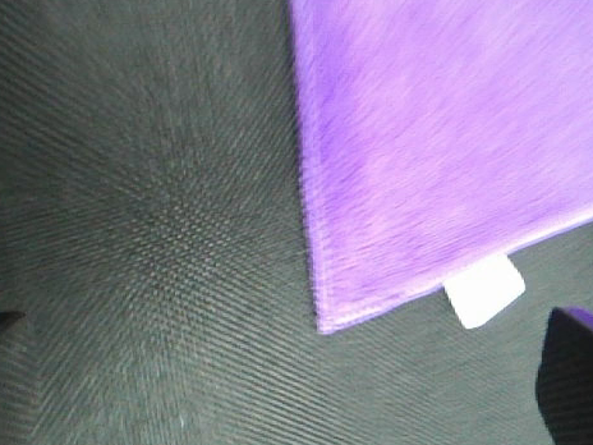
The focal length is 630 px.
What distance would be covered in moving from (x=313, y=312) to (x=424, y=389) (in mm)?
54

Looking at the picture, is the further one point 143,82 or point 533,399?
point 533,399

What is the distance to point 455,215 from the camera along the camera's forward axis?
0.18 metres

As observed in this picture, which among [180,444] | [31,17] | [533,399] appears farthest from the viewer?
[533,399]

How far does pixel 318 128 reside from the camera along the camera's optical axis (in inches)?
5.84

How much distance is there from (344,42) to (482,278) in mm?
94

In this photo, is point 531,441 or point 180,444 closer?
point 180,444

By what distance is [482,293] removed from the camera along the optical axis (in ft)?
0.66

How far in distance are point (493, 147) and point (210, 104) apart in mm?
95

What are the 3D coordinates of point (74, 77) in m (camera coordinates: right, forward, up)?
(-0.040, 0.113, 0.026)

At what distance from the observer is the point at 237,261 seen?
0.481 feet

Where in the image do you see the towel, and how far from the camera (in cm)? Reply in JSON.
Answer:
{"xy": [485, 78], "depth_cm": 17.5}

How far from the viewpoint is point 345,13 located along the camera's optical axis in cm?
14.3

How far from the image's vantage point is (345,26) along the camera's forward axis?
0.14 metres

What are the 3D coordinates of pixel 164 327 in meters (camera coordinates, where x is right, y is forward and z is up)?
(-0.029, 0.141, -0.023)

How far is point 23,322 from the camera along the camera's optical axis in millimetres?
113

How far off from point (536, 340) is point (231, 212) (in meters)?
0.14

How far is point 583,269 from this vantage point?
0.23 metres
